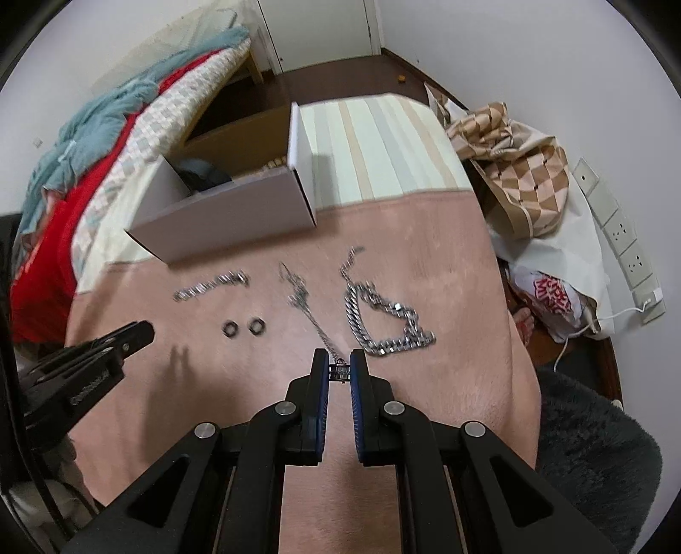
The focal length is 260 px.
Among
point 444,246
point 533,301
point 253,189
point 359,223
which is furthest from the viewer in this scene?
point 533,301

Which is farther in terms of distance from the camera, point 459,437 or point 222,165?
point 222,165

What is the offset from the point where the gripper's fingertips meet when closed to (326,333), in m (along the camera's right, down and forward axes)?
(-0.010, -0.005, 0.056)

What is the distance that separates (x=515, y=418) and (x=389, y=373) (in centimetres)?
10.9

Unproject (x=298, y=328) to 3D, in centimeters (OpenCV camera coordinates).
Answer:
(-3.0, 2.9, 19.1)

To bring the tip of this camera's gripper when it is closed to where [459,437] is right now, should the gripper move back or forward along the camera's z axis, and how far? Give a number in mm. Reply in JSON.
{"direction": "back", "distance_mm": 68}

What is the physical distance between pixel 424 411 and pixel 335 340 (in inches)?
3.10

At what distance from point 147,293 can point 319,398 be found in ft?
0.844

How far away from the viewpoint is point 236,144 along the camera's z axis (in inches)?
9.69

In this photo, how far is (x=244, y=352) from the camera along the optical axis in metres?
0.189

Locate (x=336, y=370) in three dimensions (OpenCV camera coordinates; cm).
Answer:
(-0.1, 3.8, 11.8)

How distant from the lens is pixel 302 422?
70 mm

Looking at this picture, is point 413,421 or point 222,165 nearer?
point 413,421

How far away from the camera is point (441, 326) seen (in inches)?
6.83

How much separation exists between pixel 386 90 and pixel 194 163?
1436 mm

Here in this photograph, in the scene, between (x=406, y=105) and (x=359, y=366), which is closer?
(x=359, y=366)

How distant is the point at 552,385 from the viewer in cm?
17.7

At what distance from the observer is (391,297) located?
18.9cm

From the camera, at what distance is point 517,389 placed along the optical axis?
6.19 inches

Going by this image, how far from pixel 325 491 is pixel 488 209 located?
693mm

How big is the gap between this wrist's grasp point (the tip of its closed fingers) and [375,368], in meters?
0.049

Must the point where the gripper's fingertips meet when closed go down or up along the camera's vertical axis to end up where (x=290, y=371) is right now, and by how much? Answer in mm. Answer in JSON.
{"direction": "down", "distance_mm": 22}

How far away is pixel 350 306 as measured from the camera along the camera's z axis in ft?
0.626

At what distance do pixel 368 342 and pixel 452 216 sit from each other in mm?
133

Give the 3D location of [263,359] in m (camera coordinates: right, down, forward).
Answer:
(-0.056, 0.052, 0.185)

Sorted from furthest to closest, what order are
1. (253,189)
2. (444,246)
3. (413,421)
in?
(444,246) → (253,189) → (413,421)

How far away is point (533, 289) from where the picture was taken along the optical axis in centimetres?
46.8
